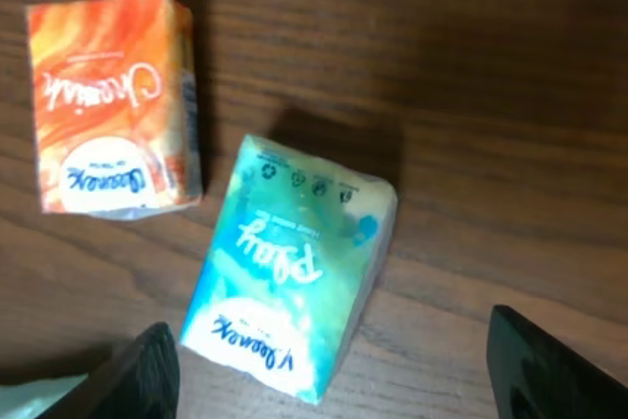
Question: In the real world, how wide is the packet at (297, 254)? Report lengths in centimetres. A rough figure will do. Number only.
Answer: 5

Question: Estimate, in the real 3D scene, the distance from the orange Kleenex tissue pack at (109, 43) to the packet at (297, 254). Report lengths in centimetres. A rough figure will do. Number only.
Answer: 9

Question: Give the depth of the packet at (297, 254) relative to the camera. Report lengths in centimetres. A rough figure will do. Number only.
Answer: 15

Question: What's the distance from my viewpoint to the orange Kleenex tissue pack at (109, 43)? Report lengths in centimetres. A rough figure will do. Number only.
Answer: 16

